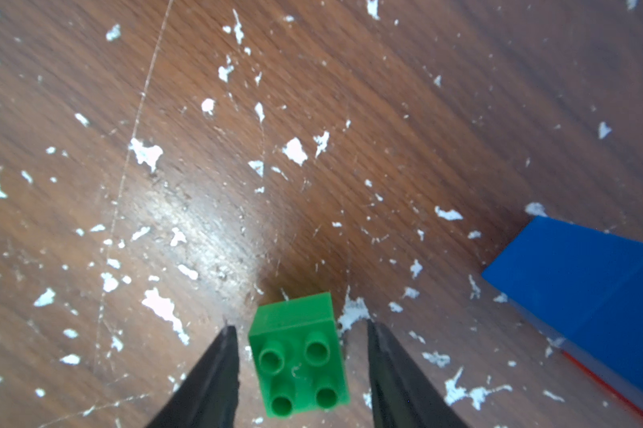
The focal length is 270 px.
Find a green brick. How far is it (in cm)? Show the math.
Location: (294, 336)
Edge pixels: (254, 364), (339, 348)
Span in pixels = √((339 - 254)² + (364 - 348)²) = 86 px
Actual span ≈ 2.8 cm
Depth = focal length × actual span / span in pixels = 270 × 2.8 / 86 = 8.8 cm
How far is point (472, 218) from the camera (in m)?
0.11
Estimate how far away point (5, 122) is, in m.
0.11
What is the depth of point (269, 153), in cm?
10.7
